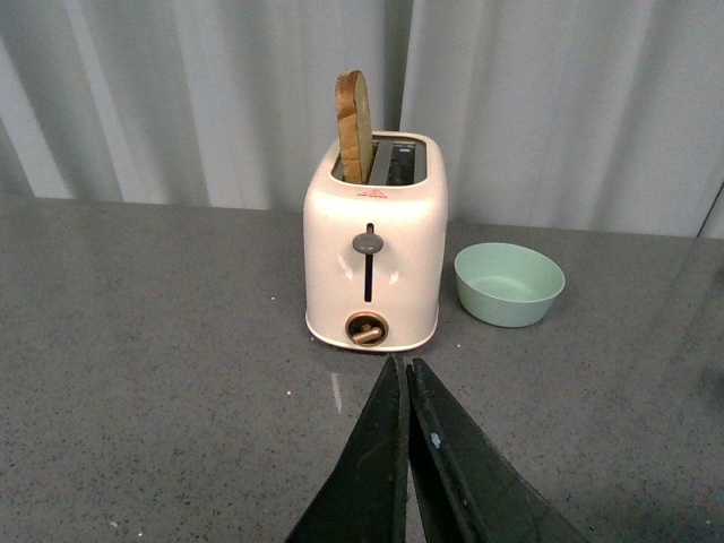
How wide does the cream toaster measure? In metres, please. Roughly is fine. Return JSON.
Answer: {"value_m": 0.12}
Could you tell me the width of the mint green bowl? In metres, please. Roughly is fine. Return JSON.
Answer: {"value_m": 0.11}
Depth to the mint green bowl, please. In metres, please. Roughly is fine. Return JSON.
Answer: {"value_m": 0.55}
